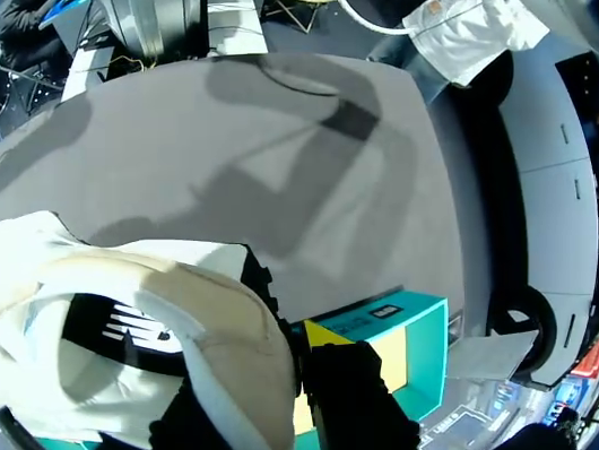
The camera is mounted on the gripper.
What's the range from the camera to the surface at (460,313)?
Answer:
23.3 inches
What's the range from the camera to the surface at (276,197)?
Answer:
17.5 inches
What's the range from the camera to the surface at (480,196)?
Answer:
70.7 inches
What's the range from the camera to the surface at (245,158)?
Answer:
17.1 inches
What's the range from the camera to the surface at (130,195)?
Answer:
14.2 inches
